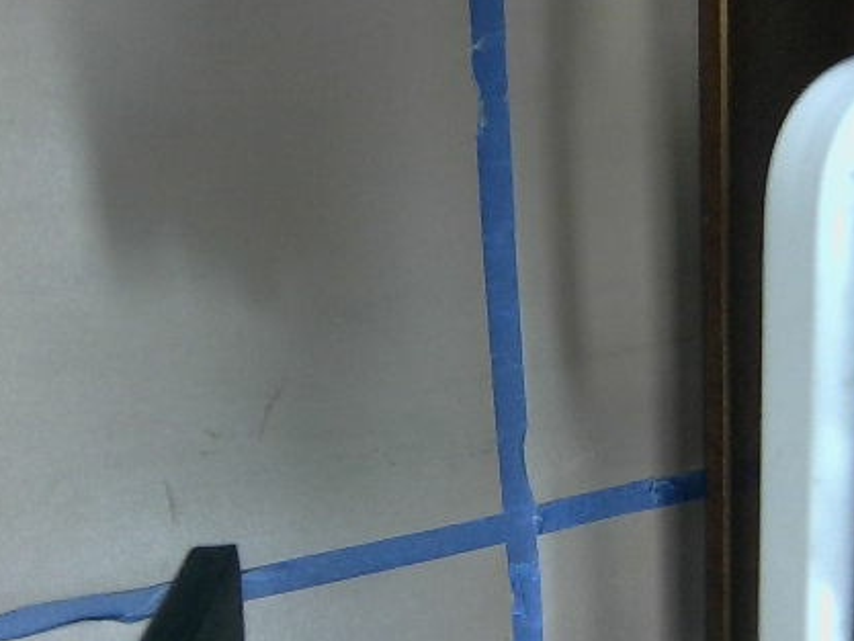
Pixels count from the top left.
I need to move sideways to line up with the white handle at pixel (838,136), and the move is 4 cm right.
